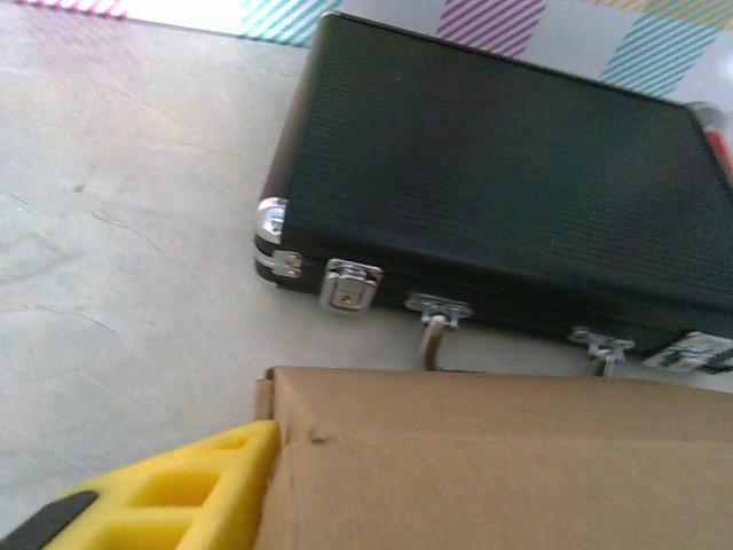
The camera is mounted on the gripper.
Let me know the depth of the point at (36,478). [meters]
0.187 meters
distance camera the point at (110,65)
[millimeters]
338 millimeters
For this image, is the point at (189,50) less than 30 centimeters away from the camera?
no
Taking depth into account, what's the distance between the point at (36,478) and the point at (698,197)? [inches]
15.0 inches
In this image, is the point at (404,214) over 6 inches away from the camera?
yes
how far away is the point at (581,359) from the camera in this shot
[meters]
0.270 meters
